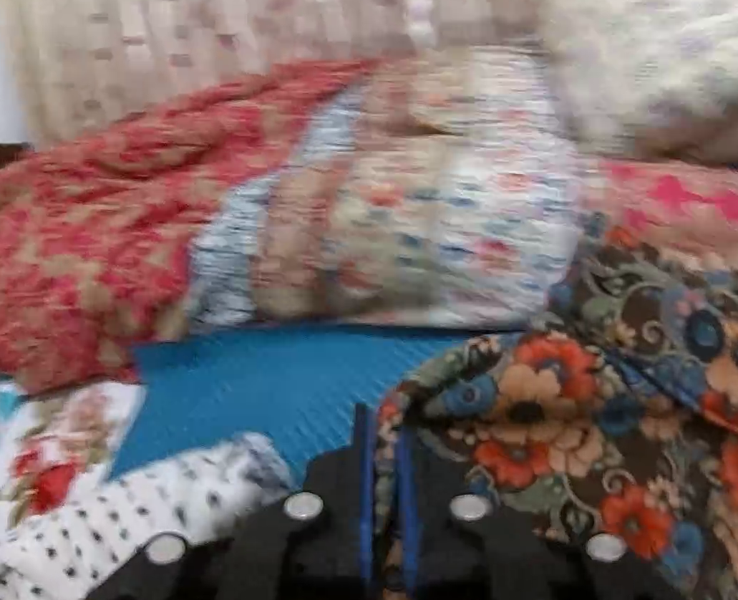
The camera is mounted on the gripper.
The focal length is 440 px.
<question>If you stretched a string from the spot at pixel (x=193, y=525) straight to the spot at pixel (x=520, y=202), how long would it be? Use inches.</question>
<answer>Around 15.1 inches.</answer>
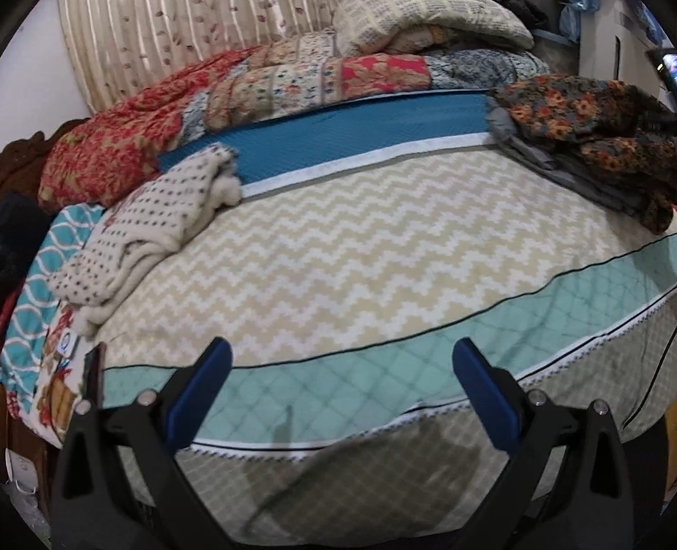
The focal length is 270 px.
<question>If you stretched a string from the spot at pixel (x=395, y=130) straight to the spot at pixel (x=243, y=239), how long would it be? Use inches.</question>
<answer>Around 14.2 inches.</answer>
